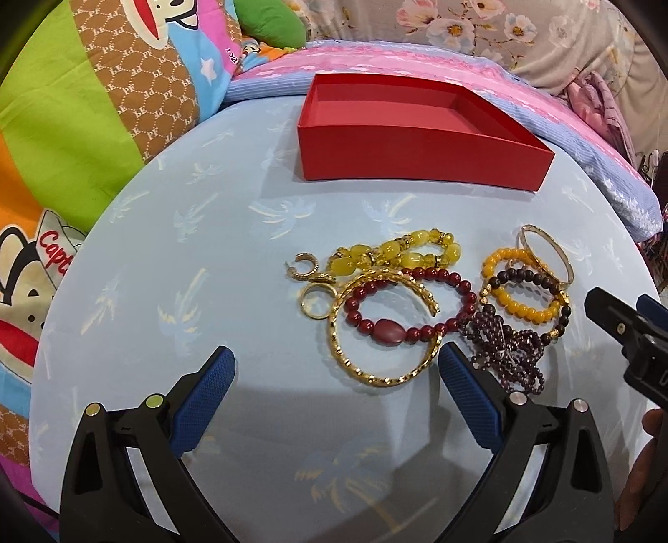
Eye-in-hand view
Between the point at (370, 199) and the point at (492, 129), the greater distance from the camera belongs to the point at (492, 129).
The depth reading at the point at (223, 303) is 140mm.
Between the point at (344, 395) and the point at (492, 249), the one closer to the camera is the point at (344, 395).
